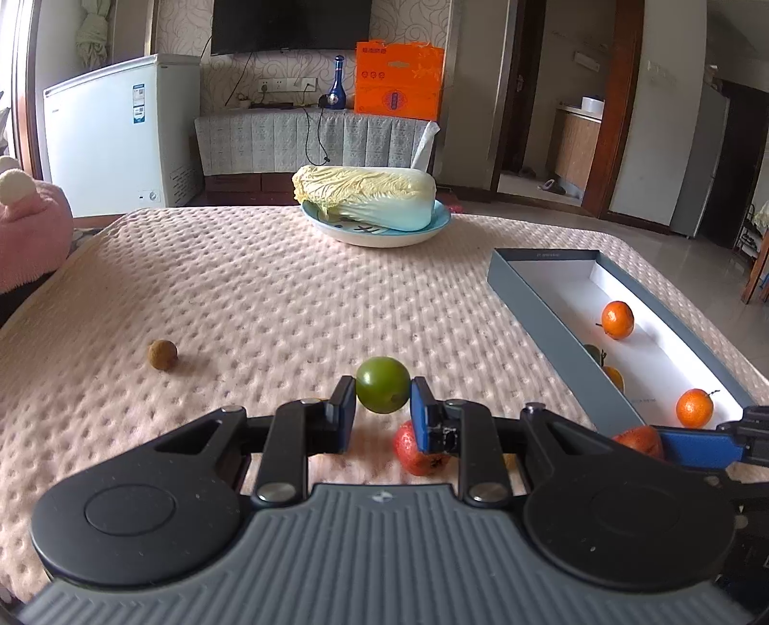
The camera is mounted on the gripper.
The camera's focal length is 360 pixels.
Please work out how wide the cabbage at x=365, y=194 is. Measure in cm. 7.5 cm
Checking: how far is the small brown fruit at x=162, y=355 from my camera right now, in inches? Depth: 9.3 in.
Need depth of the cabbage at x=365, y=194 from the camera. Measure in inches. Roughly 17.6 in.
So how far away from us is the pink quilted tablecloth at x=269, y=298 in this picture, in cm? About 34.0 cm from the camera.
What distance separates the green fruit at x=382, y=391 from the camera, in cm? The camera is 14.9 cm from the green fruit at x=382, y=391.
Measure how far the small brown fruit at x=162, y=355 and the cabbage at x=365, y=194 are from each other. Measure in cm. I'd say 31.2 cm.
